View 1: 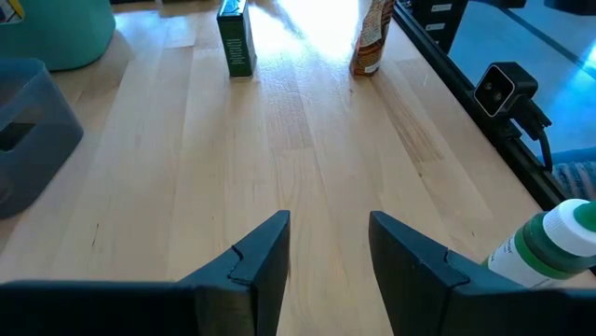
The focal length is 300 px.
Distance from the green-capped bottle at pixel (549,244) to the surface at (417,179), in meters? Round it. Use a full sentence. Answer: The segment joining the surface at (417,179) and the green-capped bottle at pixel (549,244) has a length of 0.14m.
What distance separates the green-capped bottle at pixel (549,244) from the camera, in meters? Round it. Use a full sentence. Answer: The photo places the green-capped bottle at pixel (549,244) at a depth of 0.16m.
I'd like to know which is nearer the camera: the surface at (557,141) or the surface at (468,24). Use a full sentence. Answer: Of the two, the surface at (557,141) and the surface at (468,24), the one nearest the camera is the surface at (557,141).
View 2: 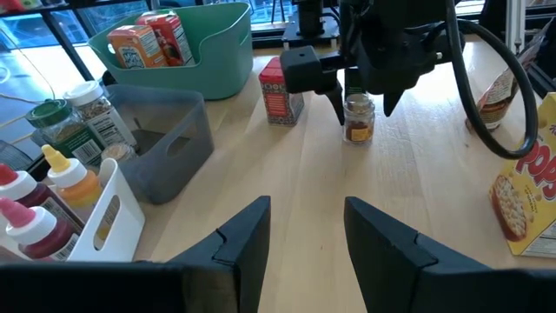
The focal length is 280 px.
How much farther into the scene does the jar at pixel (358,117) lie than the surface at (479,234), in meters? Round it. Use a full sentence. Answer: The extra depth of the jar at pixel (358,117) over the surface at (479,234) is 0.09m.
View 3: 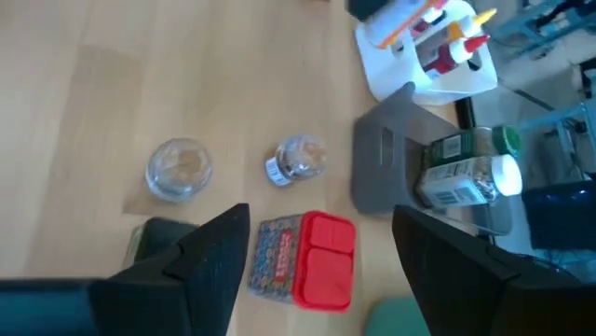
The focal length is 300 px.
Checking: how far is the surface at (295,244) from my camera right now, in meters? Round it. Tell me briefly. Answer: The depth at the surface at (295,244) is 0.22m.
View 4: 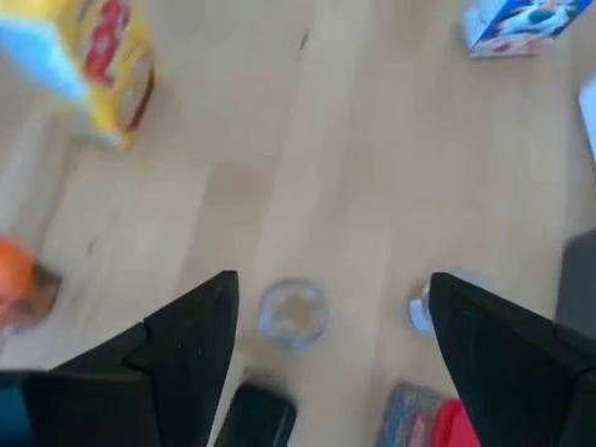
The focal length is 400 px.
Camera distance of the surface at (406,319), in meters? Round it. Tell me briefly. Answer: The surface at (406,319) lies at roughly 0.28m from the camera.
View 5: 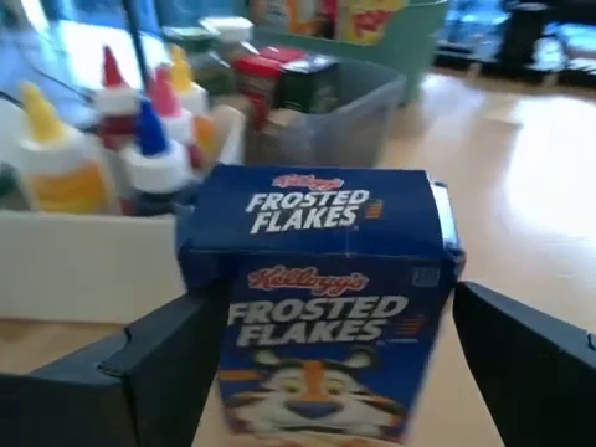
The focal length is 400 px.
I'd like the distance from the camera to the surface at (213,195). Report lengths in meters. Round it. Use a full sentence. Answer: Along the camera's viewing axis, the surface at (213,195) is 0.11m out.
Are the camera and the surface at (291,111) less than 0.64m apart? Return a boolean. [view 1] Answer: true
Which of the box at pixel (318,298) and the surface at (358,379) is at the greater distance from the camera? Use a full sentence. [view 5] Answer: Of the box at pixel (318,298) and the surface at (358,379), the one farther from the camera is the surface at (358,379).
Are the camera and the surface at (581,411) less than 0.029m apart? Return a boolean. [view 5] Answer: false
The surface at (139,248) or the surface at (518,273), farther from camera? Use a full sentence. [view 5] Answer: For the surface at (139,248) versus the surface at (518,273), the deeper object is the surface at (518,273).
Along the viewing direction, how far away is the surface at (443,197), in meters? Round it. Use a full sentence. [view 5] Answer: Looking through the camera, the surface at (443,197) is about 0.11m away.
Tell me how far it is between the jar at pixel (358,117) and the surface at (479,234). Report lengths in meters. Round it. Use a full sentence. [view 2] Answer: The estimated distance from the surface at (479,234) to the jar at pixel (358,117) is 0.17m.
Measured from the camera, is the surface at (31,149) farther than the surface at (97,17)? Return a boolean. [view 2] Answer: false
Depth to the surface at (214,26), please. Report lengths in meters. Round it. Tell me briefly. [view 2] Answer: The surface at (214,26) appears at a camera distance of 0.57m.
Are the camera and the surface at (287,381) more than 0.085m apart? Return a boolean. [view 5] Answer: true
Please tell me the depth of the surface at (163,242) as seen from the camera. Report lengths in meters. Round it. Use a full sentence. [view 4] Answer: The estimated depth of the surface at (163,242) from the camera is 0.28m.
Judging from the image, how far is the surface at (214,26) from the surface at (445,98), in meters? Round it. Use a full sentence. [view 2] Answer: In the real scene, the surface at (214,26) and the surface at (445,98) are separated by 0.45m, point to point.
